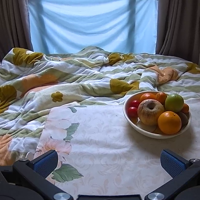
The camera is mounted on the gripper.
Question: What's the spatial distance between the table at pixel <108, 136> and the spot at <96, 51>, in centimetres? Roughly is fine. Just the number.
Answer: 105

Question: Judge whether the spot at <181, 0> lies more than 60cm away from the camera. (Y/N)
Answer: Y.

Question: Which object, the spot at <159, 118> or the spot at <184, 89>, has more distance to the camera?
Answer: spot at <184, 89>

Question: how far is the spot at <184, 89> from the spot at <181, 0> in real life
(Unit: centimetres) Roughly is fine. Just the number.
Answer: 86

